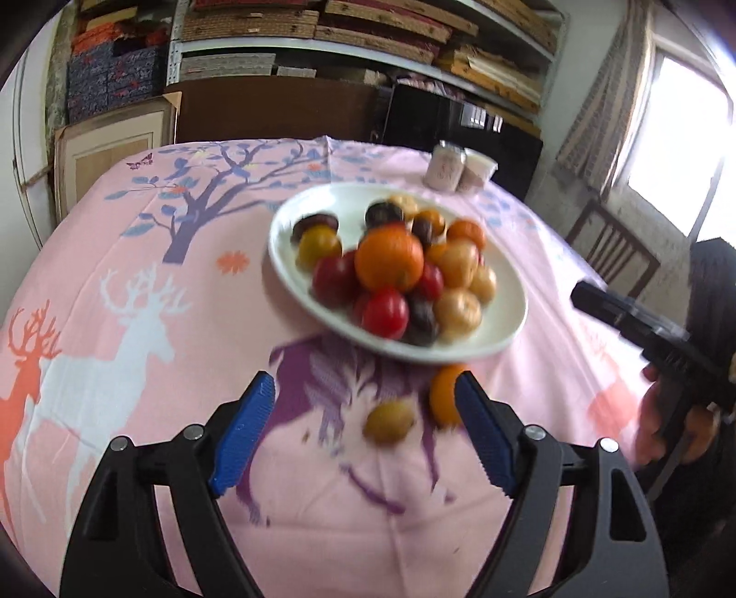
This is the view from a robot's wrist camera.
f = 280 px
- Can you estimate how far point (397,78) is from point (532,161) in cm? Reply in plain English.
- Taking depth into account, point (532,161) and point (397,78) are 89.2cm apart.
- Point (181,271) is how far from point (288,190) in cm? Reply in plain English.
- In the real scene, point (288,190) and point (181,271) are separated by 20.8cm, point to point.
- For point (532,161) and point (397,78), which is farther from the camera? Reply in plain English.
- Between point (532,161) and point (397,78), the object deeper in the scene is point (532,161).
- need distance point (307,454) to point (356,485)
(Unit: cm) Reply in plain English.
- Point (356,485) lies at a distance from point (307,454) of about 3.4cm.
- Find the distance between point (356,485) and the camera. (Unit: cm) Reply in plain English.
- The picture puts point (356,485) at a depth of 13.9cm.
- Which is at a greater distance from the camera, point (307,454) or point (536,446)? Reply in plain English.
- Given point (307,454) and point (536,446), the farther one from the lens is point (307,454).
